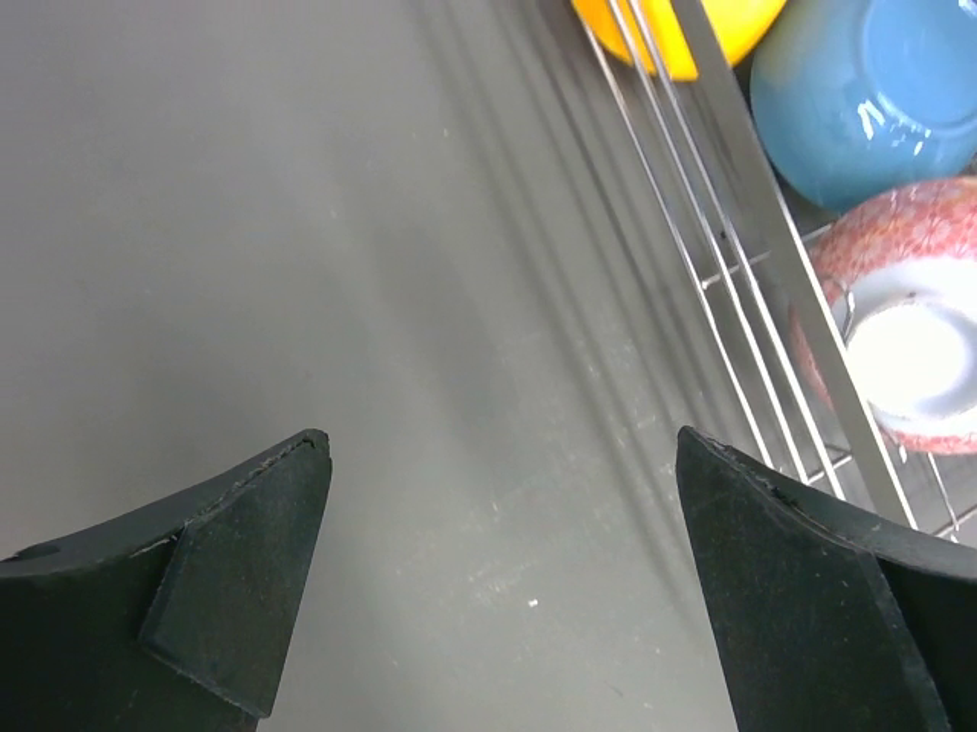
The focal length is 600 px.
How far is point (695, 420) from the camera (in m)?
0.30
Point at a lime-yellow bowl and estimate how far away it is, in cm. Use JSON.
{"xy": [741, 22], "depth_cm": 24.7}
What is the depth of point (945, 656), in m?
0.06
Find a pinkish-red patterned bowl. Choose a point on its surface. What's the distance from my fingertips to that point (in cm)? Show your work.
Where the fingertips would meet: at (500, 443), depth ≈ 14.9 cm
Pinkish-red patterned bowl: at (901, 252), depth ≈ 21.6 cm
Ahead = object depth - fingertip depth = 21.6 - 14.9 = 6.7 cm
Right of the fingertips ≈ 14.7 cm
Down from the fingertips ≈ -6.1 cm
Total distance = √(ahead² + right² + down²) = √(6.7² + 14.7² + (-6.1)²) = 17.3 cm
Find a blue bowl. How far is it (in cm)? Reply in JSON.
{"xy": [863, 84], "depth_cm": 24.5}
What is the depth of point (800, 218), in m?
0.31
